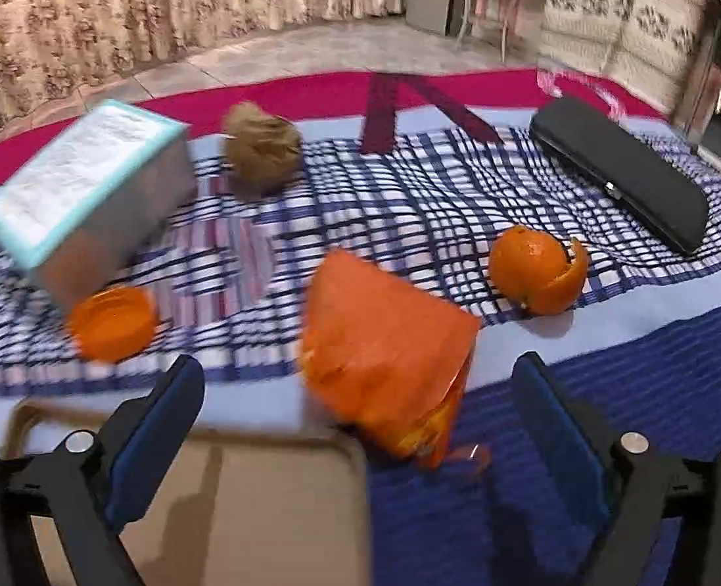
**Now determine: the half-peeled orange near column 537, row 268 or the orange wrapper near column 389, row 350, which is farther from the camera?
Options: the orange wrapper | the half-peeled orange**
the half-peeled orange

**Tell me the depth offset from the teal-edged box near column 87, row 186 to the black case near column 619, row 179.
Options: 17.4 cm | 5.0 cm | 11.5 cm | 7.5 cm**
7.5 cm

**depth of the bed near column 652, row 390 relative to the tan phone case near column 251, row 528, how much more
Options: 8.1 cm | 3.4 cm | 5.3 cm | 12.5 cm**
3.4 cm

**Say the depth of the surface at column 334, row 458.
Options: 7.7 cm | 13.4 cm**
13.4 cm

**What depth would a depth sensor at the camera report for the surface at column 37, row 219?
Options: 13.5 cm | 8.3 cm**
13.5 cm

